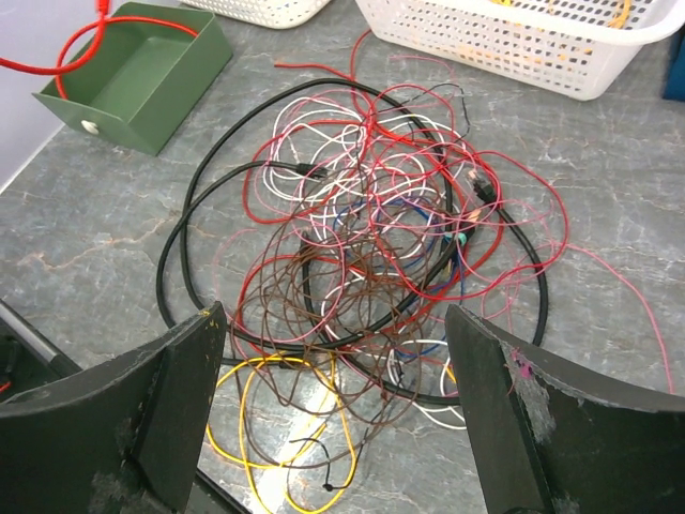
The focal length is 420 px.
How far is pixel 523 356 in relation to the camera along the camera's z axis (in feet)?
0.308

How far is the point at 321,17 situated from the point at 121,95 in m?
0.308

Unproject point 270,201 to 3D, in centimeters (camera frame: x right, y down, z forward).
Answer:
(-7.6, -6.1, 45.5)

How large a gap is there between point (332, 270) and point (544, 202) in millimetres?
205

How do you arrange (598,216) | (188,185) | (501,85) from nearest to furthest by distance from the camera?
1. (598,216)
2. (501,85)
3. (188,185)

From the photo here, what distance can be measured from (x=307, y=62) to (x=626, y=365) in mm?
482

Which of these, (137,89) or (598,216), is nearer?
(598,216)

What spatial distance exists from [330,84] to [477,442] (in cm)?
48.1

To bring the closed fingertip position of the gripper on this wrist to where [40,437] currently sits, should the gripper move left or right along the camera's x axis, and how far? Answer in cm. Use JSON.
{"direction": "left", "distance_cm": 4.0}

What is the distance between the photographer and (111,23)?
0.587 m

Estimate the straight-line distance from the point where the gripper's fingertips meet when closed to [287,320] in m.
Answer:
0.231

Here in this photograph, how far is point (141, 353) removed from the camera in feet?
0.325

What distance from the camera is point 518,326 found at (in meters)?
0.340

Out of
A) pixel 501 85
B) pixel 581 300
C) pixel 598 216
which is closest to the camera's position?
pixel 581 300

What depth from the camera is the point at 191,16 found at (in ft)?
1.879

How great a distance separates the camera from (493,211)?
38.8cm

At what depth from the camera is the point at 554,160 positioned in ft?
1.308

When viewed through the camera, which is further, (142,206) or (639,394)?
(142,206)

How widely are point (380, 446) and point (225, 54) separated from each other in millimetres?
519

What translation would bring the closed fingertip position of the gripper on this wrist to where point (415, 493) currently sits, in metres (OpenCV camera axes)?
(0.057, 0.152, 0.156)

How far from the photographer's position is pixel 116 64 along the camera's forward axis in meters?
0.611

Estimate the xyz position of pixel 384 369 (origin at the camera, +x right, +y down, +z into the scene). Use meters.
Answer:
(0.036, 0.092, 0.344)

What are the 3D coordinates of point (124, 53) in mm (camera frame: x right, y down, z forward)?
(-323, -306, 619)

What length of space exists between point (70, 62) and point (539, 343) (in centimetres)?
70.8

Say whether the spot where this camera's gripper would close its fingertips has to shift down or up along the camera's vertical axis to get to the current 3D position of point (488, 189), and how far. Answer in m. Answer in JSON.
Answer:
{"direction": "up", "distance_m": 0.082}

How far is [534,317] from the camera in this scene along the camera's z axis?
0.340 metres

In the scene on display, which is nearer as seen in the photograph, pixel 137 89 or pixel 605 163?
pixel 605 163
